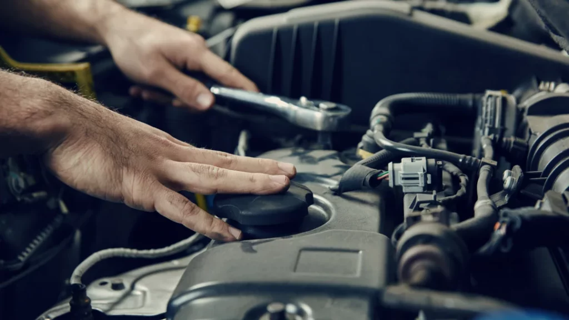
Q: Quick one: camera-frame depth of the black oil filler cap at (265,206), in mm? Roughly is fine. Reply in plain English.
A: Depth: 674mm.
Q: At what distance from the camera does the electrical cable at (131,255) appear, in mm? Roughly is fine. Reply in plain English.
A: I'd estimate 796mm.
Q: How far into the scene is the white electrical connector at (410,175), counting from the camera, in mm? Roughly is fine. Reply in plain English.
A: I'd say 693mm.
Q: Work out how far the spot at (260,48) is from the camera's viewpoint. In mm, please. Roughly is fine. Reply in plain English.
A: Approximately 922mm.
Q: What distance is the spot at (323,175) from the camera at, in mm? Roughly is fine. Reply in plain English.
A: About 779mm from the camera.
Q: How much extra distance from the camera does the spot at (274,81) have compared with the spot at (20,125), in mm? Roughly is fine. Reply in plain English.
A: 216mm more distance.
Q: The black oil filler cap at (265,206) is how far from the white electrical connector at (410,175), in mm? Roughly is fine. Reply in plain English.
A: Looks like 112mm.
